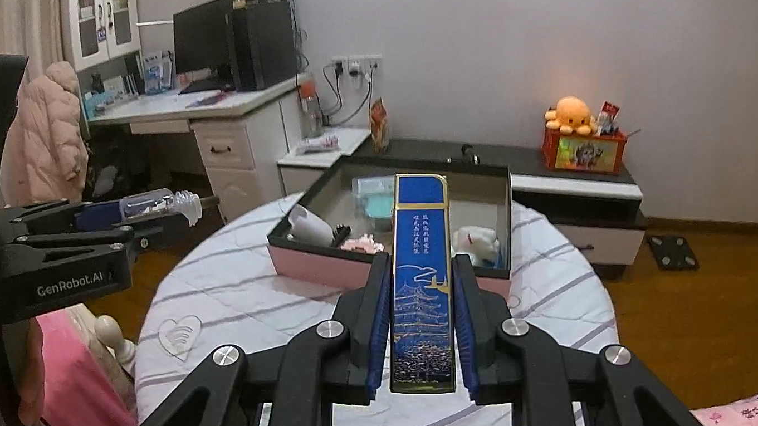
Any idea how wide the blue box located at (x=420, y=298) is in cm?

1.7

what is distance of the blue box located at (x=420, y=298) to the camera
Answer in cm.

9.8

